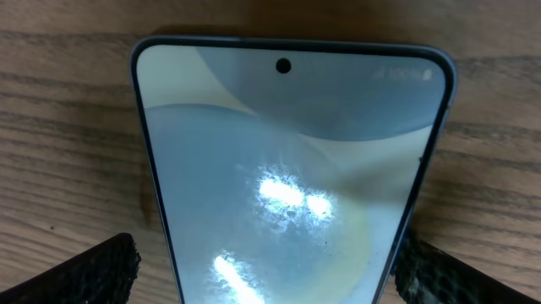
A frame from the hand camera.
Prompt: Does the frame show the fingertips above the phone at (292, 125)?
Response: No.

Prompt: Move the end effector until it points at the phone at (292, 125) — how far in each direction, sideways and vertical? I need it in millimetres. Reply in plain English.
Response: Go 6 mm right and 49 mm up.

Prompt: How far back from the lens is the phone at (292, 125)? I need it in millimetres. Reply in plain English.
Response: Somewhere near 67 mm.

